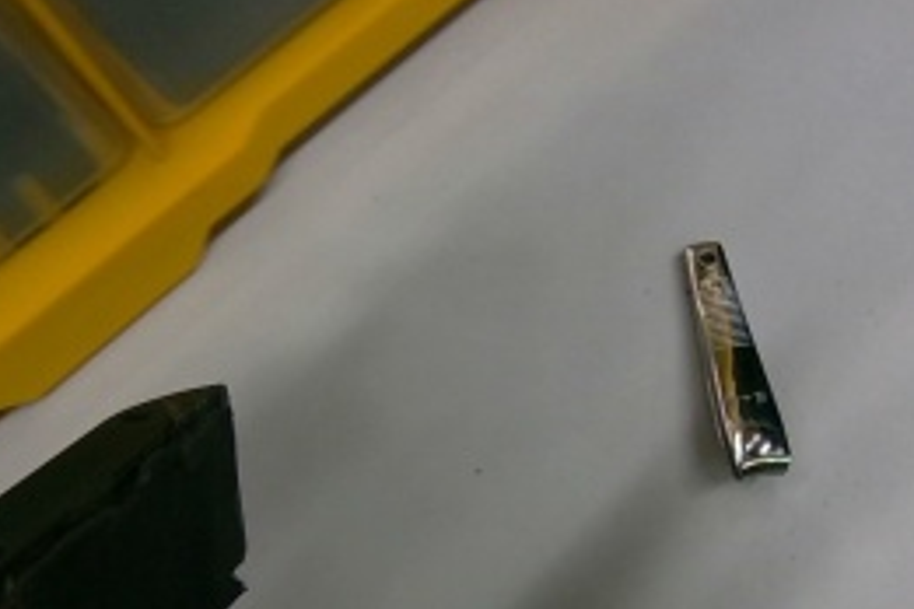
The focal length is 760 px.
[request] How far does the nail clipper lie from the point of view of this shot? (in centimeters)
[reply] About 16 cm
